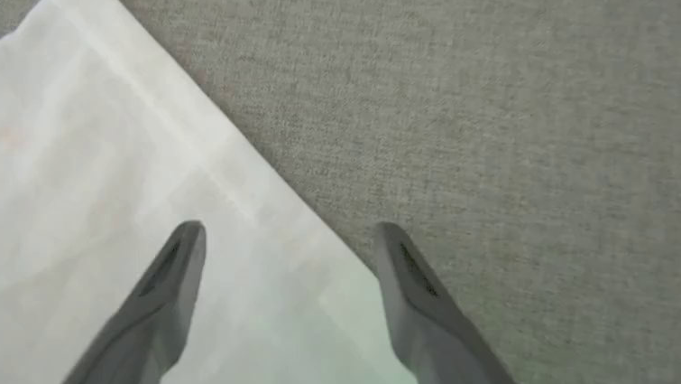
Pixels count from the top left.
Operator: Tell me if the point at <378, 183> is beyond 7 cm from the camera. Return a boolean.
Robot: True
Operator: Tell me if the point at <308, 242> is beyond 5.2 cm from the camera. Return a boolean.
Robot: True
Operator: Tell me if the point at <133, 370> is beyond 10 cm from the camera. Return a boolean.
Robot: False
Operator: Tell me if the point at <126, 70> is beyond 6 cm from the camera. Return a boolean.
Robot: True
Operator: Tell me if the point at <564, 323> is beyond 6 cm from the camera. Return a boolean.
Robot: True
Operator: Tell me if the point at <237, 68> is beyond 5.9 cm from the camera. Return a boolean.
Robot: True
